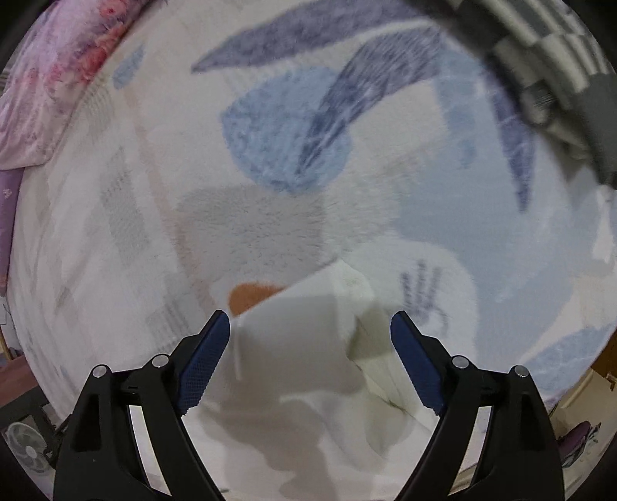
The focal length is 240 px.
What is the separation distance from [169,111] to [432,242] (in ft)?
0.821

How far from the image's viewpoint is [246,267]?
0.168 metres

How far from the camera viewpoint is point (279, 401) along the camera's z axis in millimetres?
165

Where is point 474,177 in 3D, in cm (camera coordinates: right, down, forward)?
(12.7, -5.6, 14.3)

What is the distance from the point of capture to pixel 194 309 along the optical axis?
0.168 m

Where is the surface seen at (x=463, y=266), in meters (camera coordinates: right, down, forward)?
(0.118, 0.012, 0.154)

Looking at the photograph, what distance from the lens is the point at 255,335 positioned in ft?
0.540

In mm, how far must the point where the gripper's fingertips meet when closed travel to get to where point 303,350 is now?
47

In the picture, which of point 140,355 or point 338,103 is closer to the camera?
point 338,103

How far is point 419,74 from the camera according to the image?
0.138 metres

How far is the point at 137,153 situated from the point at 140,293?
12.8 centimetres

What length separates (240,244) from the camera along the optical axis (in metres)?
0.169

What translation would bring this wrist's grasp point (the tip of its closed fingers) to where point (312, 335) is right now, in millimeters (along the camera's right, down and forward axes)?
(1, 23, 30)

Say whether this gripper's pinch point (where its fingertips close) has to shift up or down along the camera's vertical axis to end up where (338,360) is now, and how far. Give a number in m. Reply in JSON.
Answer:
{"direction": "down", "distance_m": 0.042}

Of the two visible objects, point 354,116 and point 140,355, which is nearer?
point 354,116

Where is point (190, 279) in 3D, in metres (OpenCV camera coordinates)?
(-0.093, 0.022, 0.170)

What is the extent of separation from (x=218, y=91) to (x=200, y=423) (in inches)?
12.33

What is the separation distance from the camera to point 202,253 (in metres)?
0.172

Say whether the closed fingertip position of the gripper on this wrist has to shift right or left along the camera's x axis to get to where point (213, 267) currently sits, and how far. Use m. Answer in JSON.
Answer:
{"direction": "left", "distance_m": 0.074}

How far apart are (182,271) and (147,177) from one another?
0.303 feet

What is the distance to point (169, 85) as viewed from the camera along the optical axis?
0.162m

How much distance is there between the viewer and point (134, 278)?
16.6 cm

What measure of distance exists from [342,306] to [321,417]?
10.3cm
